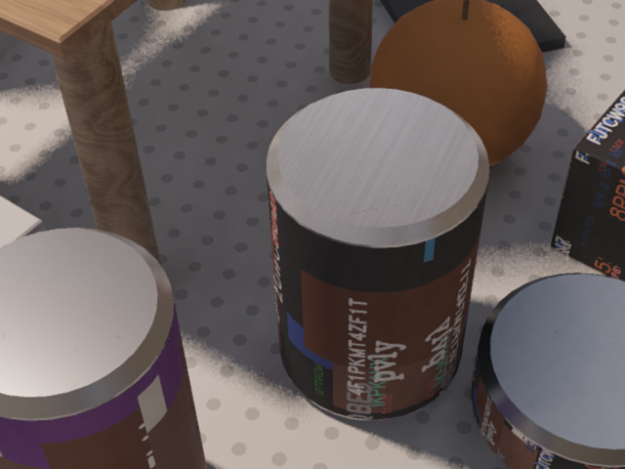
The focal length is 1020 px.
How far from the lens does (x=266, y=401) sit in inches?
15.78

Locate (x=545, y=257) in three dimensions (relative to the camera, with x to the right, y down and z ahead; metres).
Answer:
(0.103, 0.010, 0.447)

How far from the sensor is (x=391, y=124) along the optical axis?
0.344 m

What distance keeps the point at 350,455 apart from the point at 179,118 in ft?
0.684

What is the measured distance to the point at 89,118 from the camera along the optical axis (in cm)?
35.1

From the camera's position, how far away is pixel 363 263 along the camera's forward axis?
320 millimetres

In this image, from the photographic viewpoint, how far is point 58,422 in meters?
0.263

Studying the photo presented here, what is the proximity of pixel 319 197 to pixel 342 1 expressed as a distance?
0.648 ft

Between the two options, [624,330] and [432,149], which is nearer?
[432,149]

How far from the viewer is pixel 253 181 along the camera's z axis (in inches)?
18.99

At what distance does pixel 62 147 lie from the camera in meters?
0.501

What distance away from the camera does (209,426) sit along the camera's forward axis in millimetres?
394

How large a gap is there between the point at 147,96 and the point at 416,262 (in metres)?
0.248

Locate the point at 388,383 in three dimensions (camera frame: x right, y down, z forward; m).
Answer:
(0.028, 0.054, 0.370)

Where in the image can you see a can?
(374, 248)

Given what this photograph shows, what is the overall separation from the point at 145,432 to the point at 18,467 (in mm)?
36

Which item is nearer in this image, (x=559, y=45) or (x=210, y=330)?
(x=210, y=330)

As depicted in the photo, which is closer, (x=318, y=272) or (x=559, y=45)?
(x=318, y=272)
